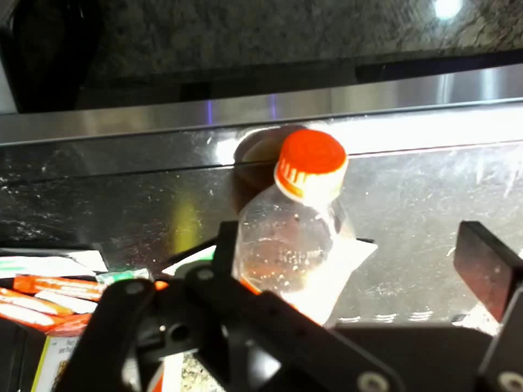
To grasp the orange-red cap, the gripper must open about 1.2 inches.
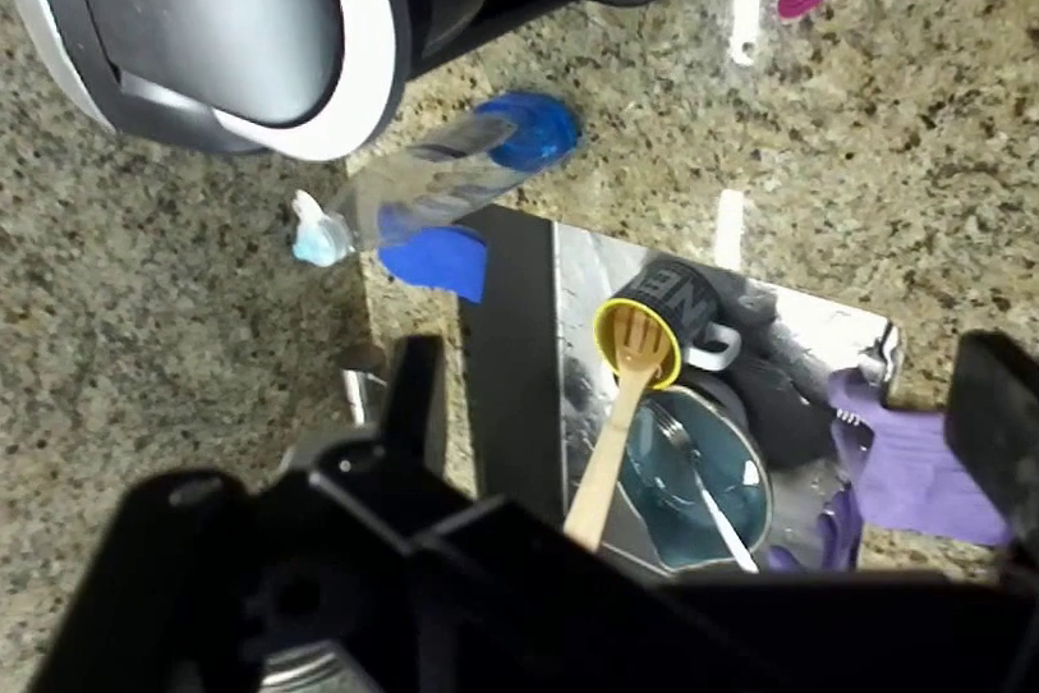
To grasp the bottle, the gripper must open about 2.3 inches.
